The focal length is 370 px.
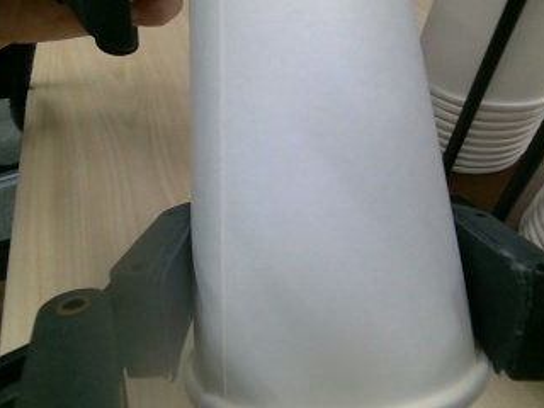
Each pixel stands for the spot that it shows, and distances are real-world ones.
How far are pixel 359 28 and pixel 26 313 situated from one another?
0.18 metres

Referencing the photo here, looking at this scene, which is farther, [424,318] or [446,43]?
[446,43]

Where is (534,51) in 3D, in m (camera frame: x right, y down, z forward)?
(0.110, -0.064, 0.149)

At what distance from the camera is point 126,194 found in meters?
0.22

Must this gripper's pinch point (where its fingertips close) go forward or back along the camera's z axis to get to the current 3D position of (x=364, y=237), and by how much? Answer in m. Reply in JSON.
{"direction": "back", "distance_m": 0.052}

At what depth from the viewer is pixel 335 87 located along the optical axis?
62mm

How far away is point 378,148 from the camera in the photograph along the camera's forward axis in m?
0.06

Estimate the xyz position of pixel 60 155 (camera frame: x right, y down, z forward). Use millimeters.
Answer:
(-137, -31, 244)

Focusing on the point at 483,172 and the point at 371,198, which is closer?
the point at 371,198

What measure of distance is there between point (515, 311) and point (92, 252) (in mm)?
186

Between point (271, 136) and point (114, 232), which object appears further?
point (114, 232)

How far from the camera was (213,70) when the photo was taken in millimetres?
68

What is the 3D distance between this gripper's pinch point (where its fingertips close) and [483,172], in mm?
132

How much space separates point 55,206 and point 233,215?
0.19 metres

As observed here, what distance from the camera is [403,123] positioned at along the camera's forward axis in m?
0.06

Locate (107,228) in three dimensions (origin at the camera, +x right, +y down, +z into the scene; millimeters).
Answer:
(-87, 13, 201)

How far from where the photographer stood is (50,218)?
0.21m

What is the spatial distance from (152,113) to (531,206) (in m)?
0.24

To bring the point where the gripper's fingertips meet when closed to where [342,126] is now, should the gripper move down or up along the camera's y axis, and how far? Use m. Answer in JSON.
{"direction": "up", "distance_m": 0.019}

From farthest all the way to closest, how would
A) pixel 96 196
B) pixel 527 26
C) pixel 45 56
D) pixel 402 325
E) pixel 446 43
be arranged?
pixel 45 56, pixel 96 196, pixel 446 43, pixel 527 26, pixel 402 325

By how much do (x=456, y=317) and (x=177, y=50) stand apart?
33.5 cm

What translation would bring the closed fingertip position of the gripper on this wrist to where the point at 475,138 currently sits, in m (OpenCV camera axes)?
(0.088, -0.039, 0.068)

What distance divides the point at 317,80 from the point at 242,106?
0.53 inches

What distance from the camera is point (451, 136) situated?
0.17 metres

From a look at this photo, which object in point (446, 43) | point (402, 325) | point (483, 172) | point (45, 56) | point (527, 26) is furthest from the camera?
point (45, 56)

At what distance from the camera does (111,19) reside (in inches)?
3.68

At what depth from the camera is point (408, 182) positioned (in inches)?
2.47
